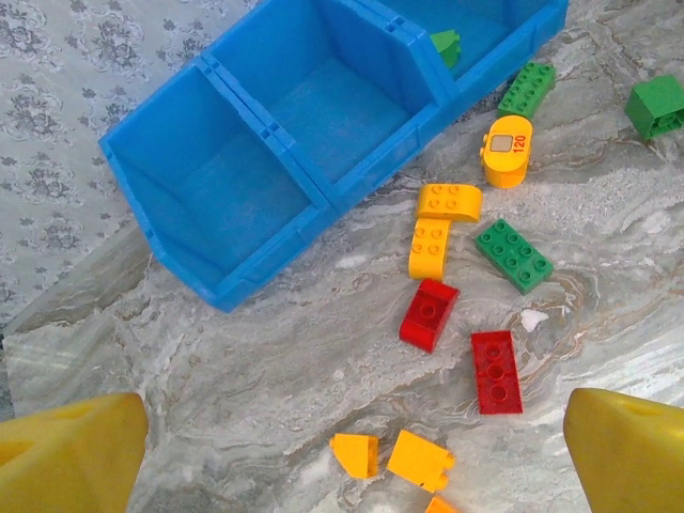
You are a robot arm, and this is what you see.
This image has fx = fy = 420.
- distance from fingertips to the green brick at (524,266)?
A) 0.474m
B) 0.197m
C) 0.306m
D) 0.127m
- C
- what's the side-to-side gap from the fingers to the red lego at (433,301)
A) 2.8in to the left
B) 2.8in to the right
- B
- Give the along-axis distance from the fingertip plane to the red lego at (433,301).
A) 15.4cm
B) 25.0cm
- B
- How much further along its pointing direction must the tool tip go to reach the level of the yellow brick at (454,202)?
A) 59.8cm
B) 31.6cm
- B
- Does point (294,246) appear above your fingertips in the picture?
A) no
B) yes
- B
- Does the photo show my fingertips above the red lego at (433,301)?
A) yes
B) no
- B
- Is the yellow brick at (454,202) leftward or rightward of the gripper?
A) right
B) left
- A
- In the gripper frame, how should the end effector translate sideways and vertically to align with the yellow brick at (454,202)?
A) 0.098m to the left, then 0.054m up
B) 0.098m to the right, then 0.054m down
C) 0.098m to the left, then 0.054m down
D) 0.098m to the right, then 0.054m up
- B
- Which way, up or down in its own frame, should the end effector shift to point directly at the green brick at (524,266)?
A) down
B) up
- A
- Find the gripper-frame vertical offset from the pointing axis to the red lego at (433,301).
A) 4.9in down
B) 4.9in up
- A
